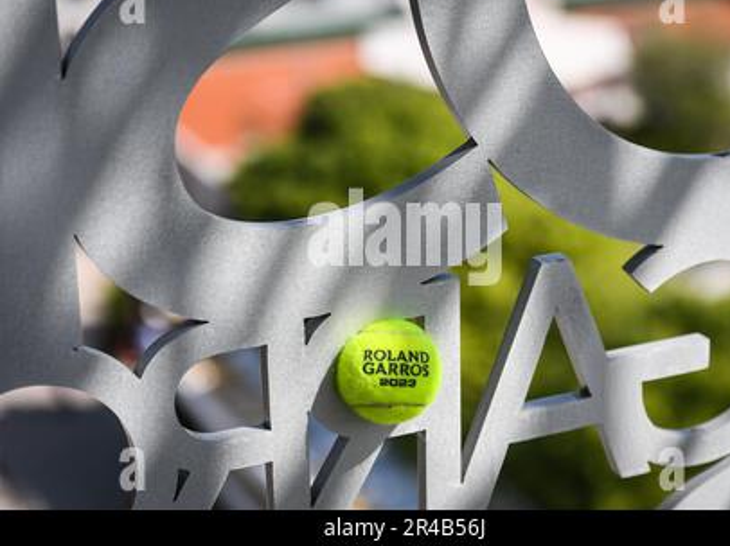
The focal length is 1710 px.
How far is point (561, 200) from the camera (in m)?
1.122
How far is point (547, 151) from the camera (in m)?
1.109
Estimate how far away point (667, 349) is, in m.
1.176
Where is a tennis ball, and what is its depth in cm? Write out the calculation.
Pixel: (389, 372)
Endpoints: (346, 403), (430, 340)
Span in the image = sqrt((430 - 346)^2 + (403 - 340)^2) = 105 px
True span ≈ 6.7 cm
Distance from the camera = focal length * true span / span in the image = 1710 * 6.7 / 105 = 109.1 cm
